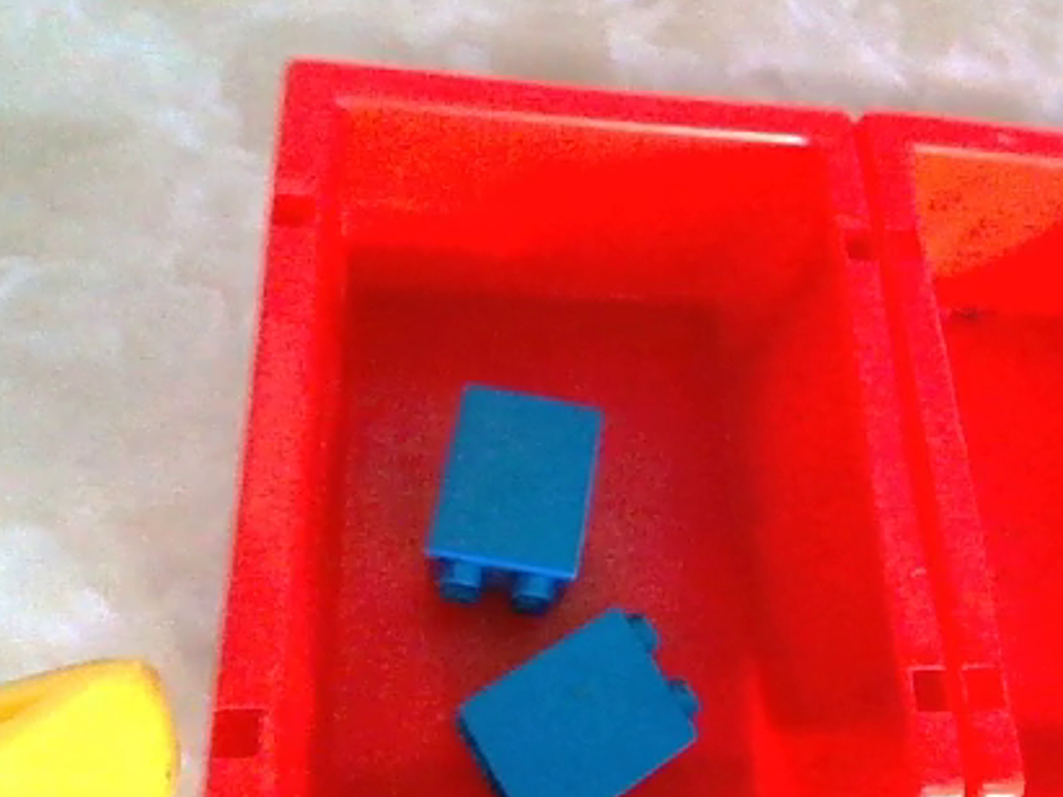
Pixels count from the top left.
Question: Would the blue lego at (x=588, y=715) make it through a 3in-wide passage? Return a boolean.
Answer: True

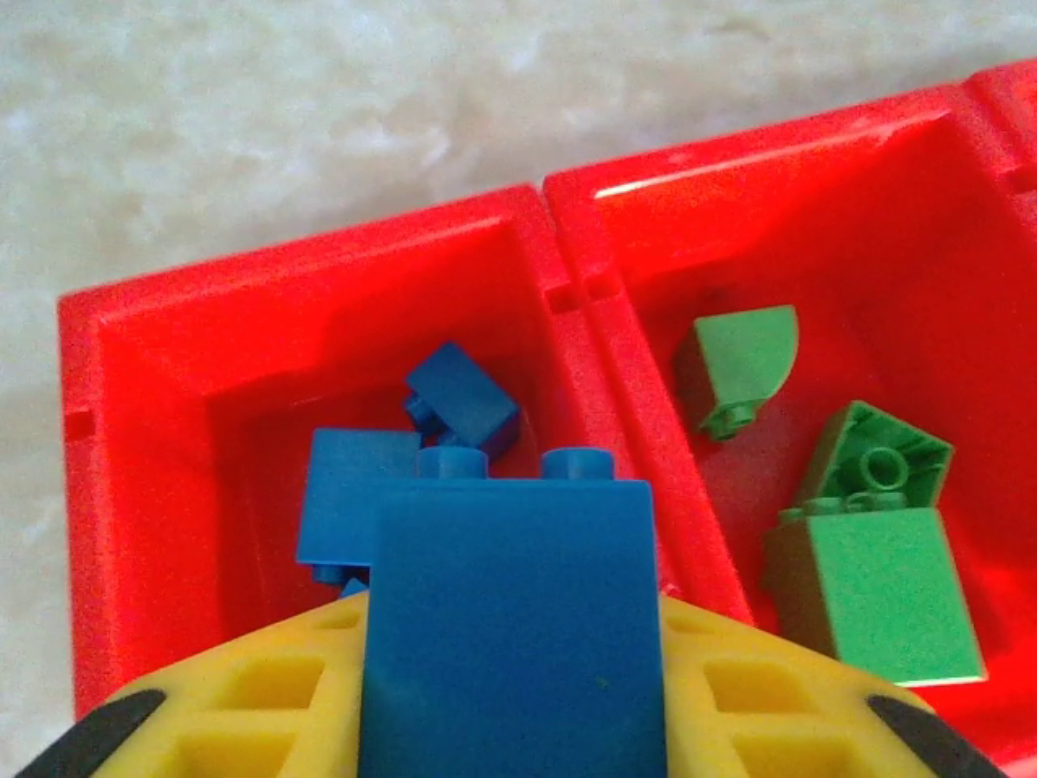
Question: Would the green lego at (x=736, y=357) make it through a 1in-wide passage? Return a boolean.
Answer: False

